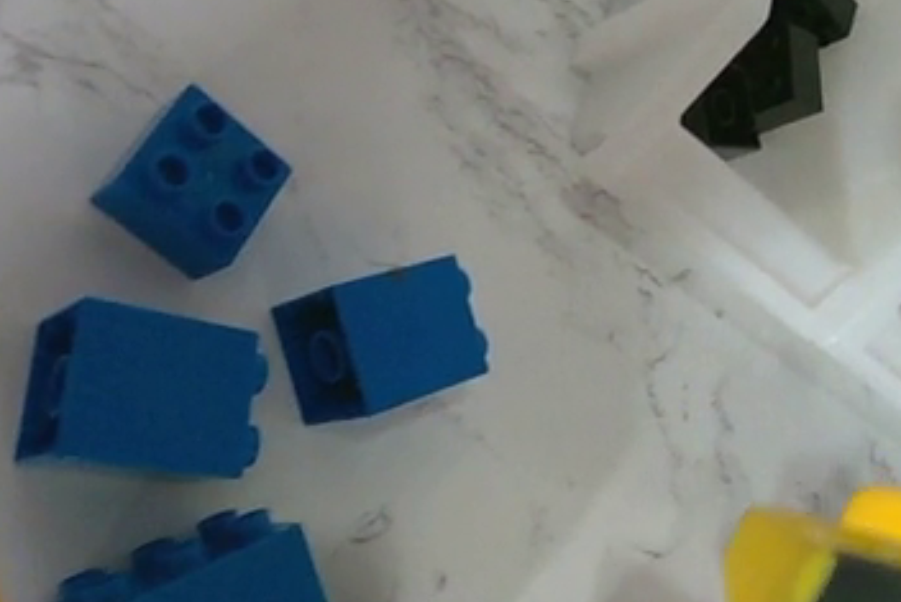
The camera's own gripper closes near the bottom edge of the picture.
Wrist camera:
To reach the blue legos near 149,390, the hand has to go left.
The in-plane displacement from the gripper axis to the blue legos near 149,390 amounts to 71 mm left and 44 mm down.
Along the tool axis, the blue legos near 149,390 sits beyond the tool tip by 93 mm.
